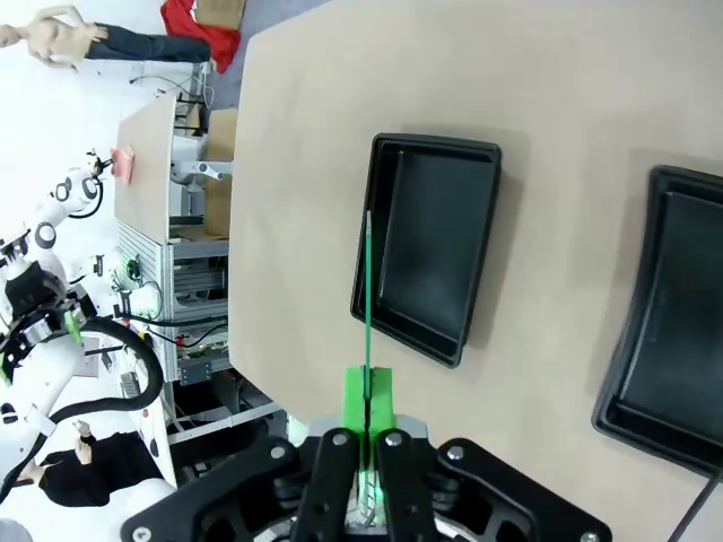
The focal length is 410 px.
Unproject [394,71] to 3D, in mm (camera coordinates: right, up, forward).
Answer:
(35, 221, 386)

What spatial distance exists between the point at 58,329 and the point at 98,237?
2717 millimetres

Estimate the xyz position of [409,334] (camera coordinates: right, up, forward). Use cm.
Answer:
(4.5, -5.0, 37.7)

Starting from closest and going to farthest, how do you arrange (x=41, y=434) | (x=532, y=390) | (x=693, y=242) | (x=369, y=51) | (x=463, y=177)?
(x=693, y=242)
(x=532, y=390)
(x=463, y=177)
(x=369, y=51)
(x=41, y=434)

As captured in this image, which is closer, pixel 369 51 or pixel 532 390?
pixel 532 390

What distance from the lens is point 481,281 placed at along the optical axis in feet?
1.129

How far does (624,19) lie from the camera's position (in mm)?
216

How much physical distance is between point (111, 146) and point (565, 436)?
3.251 metres

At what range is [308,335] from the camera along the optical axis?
531 millimetres

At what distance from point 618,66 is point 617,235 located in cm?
13.2

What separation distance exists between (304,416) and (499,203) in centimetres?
40.5

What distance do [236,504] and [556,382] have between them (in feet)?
0.946

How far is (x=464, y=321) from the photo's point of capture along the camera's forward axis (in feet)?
1.065

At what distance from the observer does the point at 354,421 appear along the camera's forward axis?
0.394 feet

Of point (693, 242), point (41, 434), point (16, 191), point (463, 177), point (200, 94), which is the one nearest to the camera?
point (693, 242)

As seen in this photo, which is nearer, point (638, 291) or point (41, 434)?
point (638, 291)

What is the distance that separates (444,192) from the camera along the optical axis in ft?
1.182

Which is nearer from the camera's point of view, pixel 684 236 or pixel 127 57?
pixel 684 236

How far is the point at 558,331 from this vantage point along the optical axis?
0.972 feet

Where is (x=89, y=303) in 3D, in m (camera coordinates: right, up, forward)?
(-0.292, -0.023, 0.366)

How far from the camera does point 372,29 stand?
399mm

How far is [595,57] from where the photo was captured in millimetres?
242

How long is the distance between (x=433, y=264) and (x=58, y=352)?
55.0 centimetres
